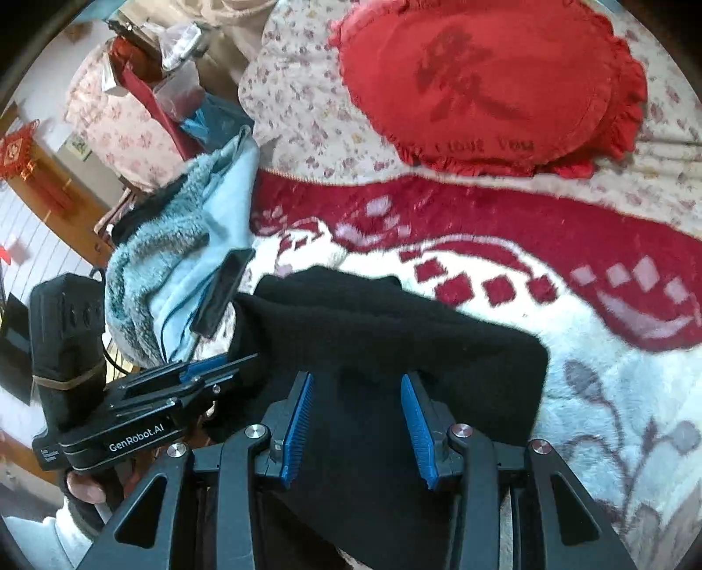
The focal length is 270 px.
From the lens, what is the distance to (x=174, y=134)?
2.234 feet

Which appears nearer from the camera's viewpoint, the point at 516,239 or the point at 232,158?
the point at 516,239

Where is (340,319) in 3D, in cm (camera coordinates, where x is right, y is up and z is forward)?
(-0.7, -0.5, 15.0)

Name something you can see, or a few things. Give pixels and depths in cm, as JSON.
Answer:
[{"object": "pants", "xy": [395, 324], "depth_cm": 13.9}, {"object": "light blue fleece garment", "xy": [184, 245], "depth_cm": 41.4}]

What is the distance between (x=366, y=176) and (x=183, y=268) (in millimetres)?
372

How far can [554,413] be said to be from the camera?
0.109 metres

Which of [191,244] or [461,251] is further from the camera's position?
[191,244]

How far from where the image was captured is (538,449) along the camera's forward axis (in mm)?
63

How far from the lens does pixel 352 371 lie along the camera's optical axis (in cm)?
15.0

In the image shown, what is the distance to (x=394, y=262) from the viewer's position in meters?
0.228

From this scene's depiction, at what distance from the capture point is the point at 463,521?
0.145ft

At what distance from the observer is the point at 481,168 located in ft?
0.933

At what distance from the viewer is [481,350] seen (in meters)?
0.121

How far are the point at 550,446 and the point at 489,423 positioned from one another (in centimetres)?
4.7

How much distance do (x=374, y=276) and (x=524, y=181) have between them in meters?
0.228

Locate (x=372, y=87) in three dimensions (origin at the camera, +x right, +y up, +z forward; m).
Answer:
(0.026, 0.304, 0.274)

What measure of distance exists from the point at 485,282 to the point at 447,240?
0.058 metres

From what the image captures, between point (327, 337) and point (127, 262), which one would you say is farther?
point (127, 262)
